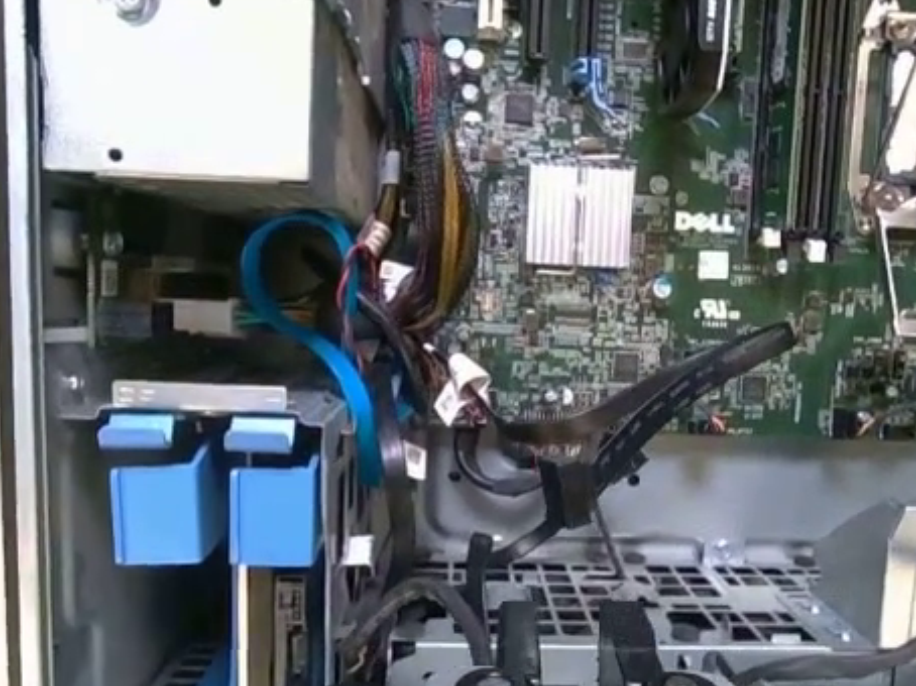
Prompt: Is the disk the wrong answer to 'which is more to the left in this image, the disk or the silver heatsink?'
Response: no

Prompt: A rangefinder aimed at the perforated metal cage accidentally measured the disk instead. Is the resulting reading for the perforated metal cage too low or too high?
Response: too low

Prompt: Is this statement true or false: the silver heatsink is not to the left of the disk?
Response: true

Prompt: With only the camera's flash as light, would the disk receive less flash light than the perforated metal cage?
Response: no

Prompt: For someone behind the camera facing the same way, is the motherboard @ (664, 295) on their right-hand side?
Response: yes

